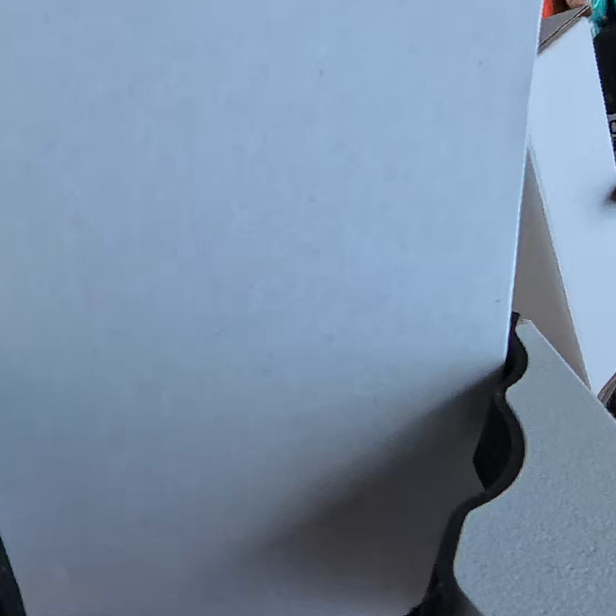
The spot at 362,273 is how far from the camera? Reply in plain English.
Depth: 4.3 inches.
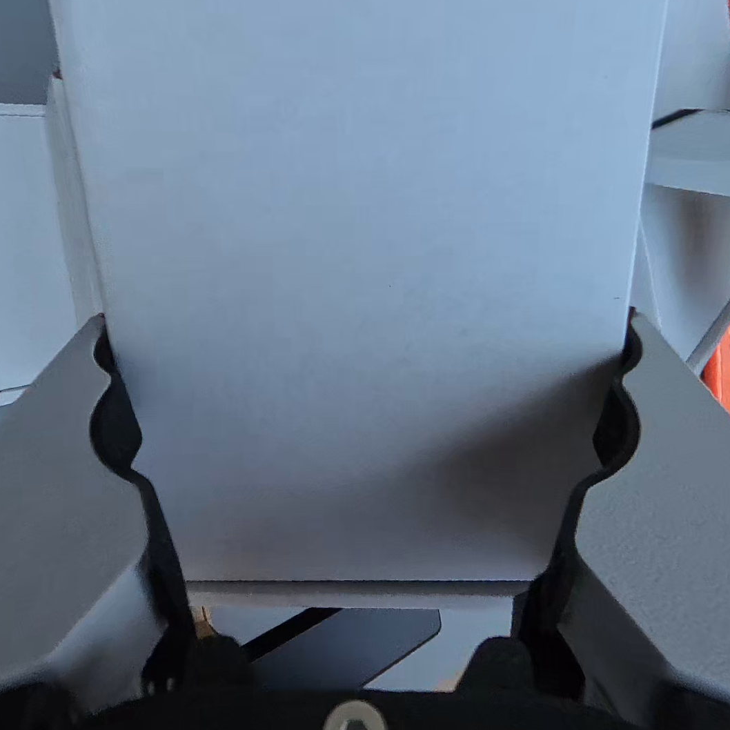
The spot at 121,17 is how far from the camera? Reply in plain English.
Depth: 3.5 inches.
